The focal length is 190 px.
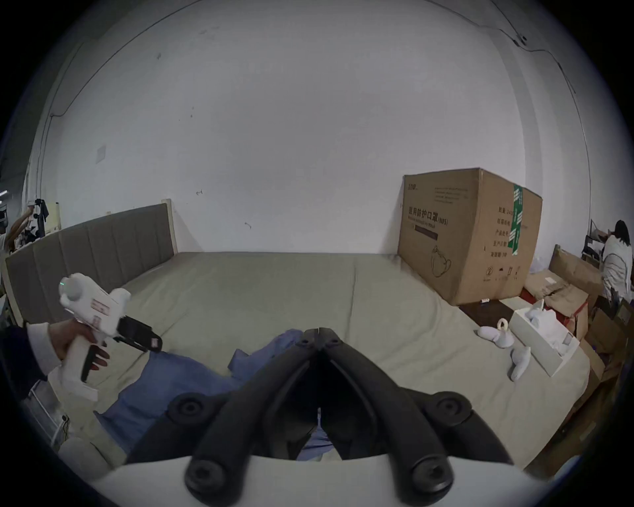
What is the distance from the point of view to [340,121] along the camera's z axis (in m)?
0.886

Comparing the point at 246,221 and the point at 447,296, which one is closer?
the point at 447,296

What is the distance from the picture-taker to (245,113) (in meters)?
0.859

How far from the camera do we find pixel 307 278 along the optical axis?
30.67 inches

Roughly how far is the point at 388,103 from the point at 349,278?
3.411 ft

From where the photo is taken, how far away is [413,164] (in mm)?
954

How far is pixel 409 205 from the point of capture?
943 millimetres

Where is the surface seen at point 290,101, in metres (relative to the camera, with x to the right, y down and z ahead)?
(-0.155, -0.880, 0.841)

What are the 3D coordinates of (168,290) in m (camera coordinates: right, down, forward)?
(-0.616, 0.152, 0.610)

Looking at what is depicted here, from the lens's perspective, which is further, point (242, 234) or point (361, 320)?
point (242, 234)

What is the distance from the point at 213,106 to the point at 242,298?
1.180 meters

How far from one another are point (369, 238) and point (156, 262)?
1327mm

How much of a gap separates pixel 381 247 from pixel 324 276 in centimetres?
50.8

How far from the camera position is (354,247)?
3.676 feet

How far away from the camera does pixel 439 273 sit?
0.668 m

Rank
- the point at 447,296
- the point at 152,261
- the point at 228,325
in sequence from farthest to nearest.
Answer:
1. the point at 152,261
2. the point at 447,296
3. the point at 228,325

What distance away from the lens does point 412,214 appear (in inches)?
36.16

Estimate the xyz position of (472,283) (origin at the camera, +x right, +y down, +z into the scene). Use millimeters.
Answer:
(572, 108, 529)

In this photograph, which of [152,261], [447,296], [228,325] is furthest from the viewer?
[152,261]

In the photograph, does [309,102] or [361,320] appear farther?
[309,102]

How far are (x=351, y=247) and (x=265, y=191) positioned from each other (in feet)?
1.988

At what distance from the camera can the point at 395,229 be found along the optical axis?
3.565 feet

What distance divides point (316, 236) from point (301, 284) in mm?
440
